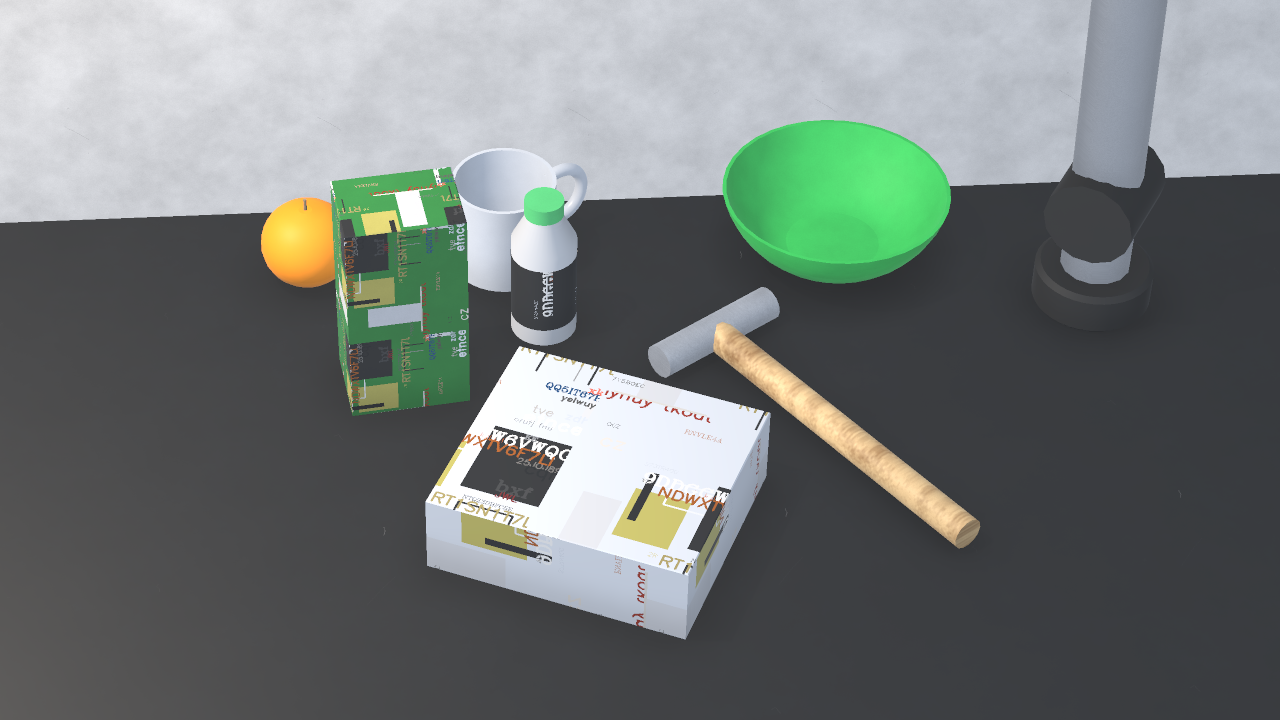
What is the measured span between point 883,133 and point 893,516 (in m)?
0.385

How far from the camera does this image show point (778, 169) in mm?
2593

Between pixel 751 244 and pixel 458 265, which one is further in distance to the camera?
pixel 751 244

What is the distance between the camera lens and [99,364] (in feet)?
8.019

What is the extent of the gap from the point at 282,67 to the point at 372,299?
2.061 ft

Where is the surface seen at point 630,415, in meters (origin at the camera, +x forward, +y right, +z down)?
(2.320, -0.007, 0.040)

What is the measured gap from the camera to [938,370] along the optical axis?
8.075 feet

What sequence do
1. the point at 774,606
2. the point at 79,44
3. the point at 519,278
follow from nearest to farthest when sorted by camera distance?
the point at 774,606 → the point at 519,278 → the point at 79,44

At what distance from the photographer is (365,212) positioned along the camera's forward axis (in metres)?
2.312

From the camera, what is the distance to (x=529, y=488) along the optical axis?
2262 mm

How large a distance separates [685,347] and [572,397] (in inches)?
5.49

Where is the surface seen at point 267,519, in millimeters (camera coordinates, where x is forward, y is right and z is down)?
(2325, -268, 115)

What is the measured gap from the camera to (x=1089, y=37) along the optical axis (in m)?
2.362

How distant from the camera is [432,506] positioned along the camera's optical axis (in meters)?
2.251

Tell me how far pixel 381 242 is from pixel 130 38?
0.663 m

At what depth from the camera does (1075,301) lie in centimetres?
247.9

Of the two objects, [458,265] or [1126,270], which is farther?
[1126,270]

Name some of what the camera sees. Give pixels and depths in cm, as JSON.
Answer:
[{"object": "bottle", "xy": [543, 270], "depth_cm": 242.2}]
